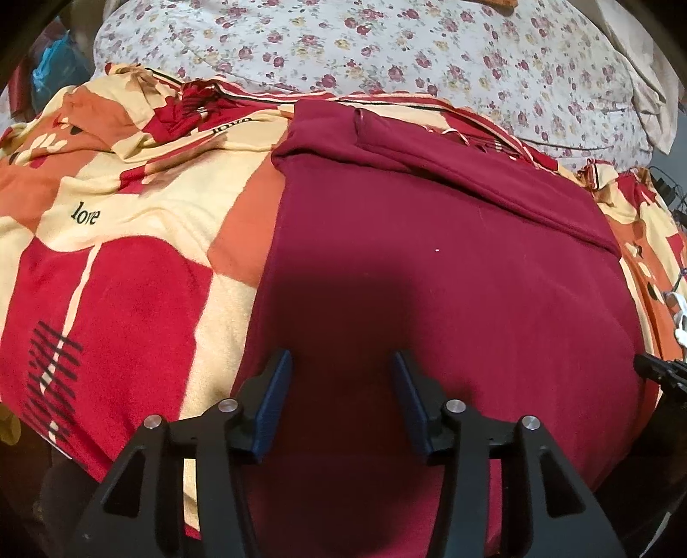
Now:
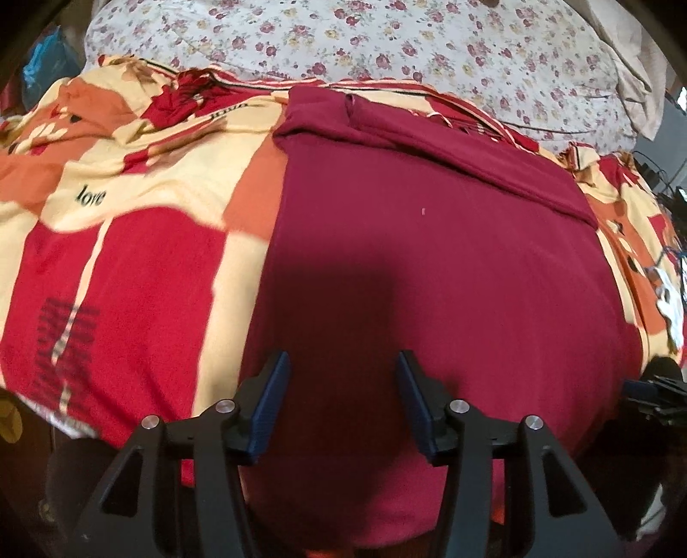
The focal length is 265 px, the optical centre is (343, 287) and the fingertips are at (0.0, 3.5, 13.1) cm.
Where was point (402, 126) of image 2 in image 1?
[415, 145]
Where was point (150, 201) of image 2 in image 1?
[138, 228]
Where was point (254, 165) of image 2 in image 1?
[250, 190]
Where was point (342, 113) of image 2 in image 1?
[350, 131]
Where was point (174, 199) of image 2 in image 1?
[162, 228]
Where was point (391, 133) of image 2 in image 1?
[403, 154]
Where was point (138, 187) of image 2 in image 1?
[130, 209]
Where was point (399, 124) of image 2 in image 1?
[412, 143]
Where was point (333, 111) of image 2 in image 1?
[340, 128]
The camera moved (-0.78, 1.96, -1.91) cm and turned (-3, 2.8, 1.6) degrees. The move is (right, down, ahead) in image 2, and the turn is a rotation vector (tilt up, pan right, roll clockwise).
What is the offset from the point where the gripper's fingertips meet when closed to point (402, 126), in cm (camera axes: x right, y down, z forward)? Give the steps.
Same point in image 1: (415, 145)
Lens distortion: too large to triangulate
Depth by eye ≈ 20.9 cm
Right of the camera ≈ 5.4 cm
Down from the camera ≈ -15.1 cm
From the fingertips = (right, down, depth) − fingertips = (5.4, -15.1, 20.9) − (0.0, 3.5, 13.1) = (5.4, -18.6, 7.8) cm
Is that point where the fingertips would close? no
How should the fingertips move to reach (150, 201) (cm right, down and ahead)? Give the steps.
Same point in image 1: (138, 228)
Lens distortion: too large to triangulate
Depth by eye ≈ 15.2 cm
Right of the camera ≈ -14.5 cm
Down from the camera ≈ -6.5 cm
From the fingertips = (right, down, depth) − fingertips = (-14.5, -6.5, 15.2) − (0.0, 3.5, 13.1) = (-14.5, -10.0, 2.1) cm
Is that point where the fingertips would close? no
